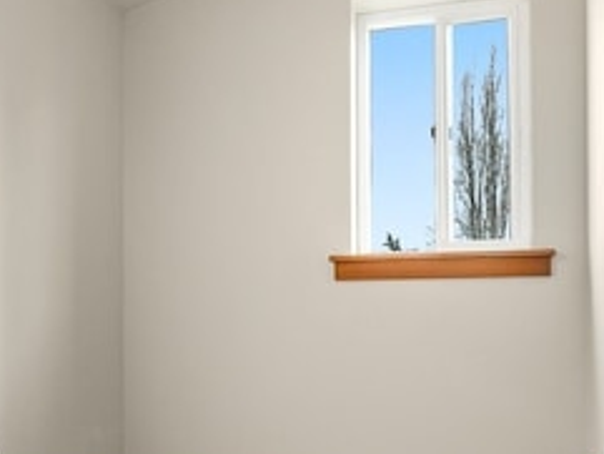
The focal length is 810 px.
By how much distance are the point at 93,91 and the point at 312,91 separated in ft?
2.33

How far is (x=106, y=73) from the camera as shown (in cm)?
280

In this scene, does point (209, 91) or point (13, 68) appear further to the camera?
point (209, 91)

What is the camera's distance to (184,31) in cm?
286

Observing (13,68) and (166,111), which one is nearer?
(13,68)

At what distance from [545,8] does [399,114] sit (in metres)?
0.53

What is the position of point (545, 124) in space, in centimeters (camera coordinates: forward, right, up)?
(246, 72, 29)

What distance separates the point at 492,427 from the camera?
7.83 ft

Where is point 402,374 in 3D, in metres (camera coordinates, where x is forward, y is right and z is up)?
(2.49, 0.31, -0.47)

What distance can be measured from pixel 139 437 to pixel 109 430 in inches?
5.2

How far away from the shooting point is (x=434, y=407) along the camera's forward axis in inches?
96.2

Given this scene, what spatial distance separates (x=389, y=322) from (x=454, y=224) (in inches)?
15.1

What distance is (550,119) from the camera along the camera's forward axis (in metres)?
2.46

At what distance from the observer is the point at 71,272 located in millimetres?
2502

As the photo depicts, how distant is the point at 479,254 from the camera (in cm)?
243

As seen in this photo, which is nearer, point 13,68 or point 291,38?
point 13,68

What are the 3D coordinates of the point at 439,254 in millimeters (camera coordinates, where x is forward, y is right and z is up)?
(2476, 418, -91)

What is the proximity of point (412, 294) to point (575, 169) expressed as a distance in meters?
0.60

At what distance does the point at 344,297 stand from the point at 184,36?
41.6 inches

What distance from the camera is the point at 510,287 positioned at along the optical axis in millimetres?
2429

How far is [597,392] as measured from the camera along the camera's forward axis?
203cm
